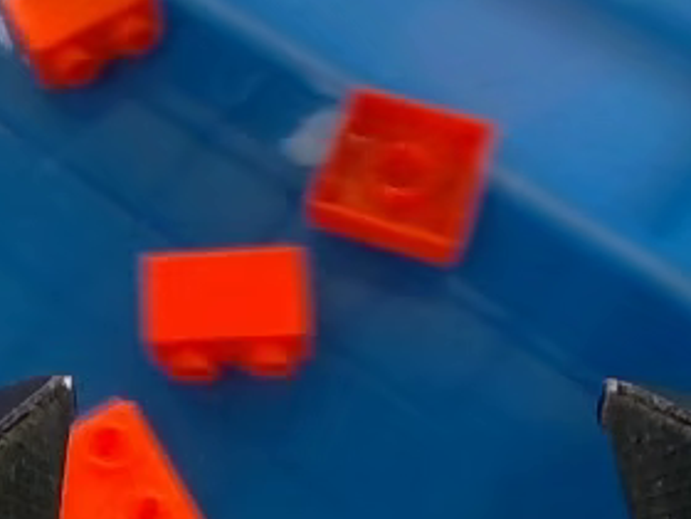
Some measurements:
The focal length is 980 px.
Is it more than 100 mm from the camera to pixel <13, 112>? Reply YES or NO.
YES

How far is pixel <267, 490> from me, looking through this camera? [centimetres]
17.9 cm

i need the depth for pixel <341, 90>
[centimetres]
21.6 cm

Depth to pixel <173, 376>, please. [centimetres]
18.6 cm

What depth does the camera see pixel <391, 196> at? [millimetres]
198 mm

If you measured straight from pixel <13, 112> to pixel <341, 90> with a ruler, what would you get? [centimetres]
7.2 cm

